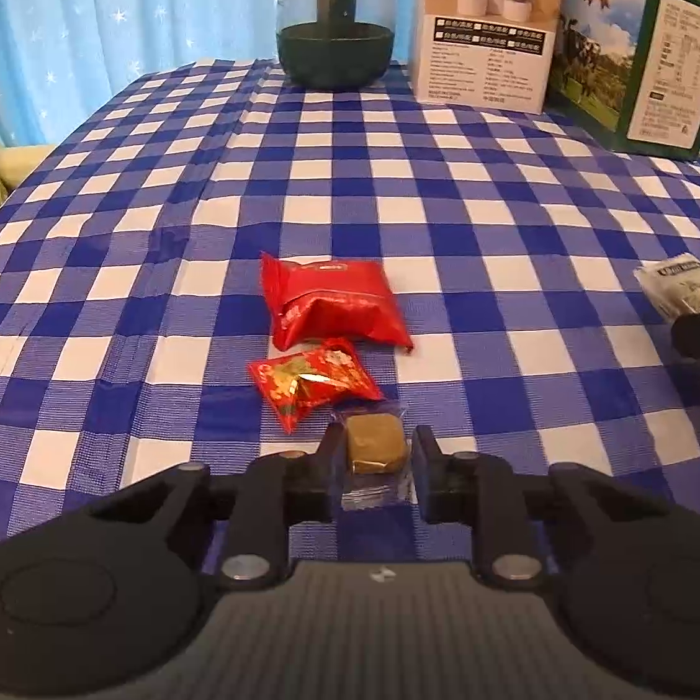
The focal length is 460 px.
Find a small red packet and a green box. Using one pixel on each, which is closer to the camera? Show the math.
Small red packet: pixel (295, 384), depth ≈ 17.3 cm
Green box: pixel (647, 25), depth ≈ 29.0 cm
Depths: 17.3 < 29.0
Answer: small red packet
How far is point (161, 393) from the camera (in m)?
0.184
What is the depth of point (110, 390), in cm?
18.1
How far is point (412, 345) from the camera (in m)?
0.203
